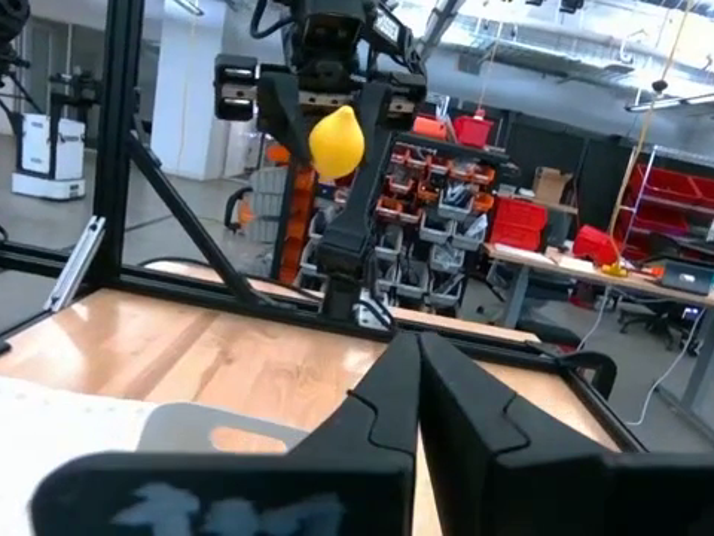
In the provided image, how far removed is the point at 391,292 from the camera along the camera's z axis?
2344 mm

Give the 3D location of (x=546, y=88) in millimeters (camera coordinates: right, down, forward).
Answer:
(1864, -1762, 4652)

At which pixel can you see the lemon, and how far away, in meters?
[338,142], 0.360 meters

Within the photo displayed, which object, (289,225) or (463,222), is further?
(289,225)

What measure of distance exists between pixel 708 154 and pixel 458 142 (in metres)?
3.84

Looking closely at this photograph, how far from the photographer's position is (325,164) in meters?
0.37

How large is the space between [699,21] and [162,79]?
5.16 m

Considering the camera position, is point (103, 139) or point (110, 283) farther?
point (110, 283)

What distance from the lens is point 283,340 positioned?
2.232 feet

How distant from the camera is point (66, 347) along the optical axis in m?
0.54

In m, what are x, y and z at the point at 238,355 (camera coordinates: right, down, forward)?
(-0.149, 0.110, 0.609)

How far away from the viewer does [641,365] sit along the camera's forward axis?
11.064 feet

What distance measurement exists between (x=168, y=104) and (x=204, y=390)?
4.94m

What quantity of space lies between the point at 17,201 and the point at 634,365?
4709mm

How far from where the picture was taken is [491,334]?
0.85 m

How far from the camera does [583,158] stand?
4207 mm

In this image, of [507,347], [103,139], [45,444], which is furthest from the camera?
[507,347]

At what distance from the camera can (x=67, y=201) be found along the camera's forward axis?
3.91 metres
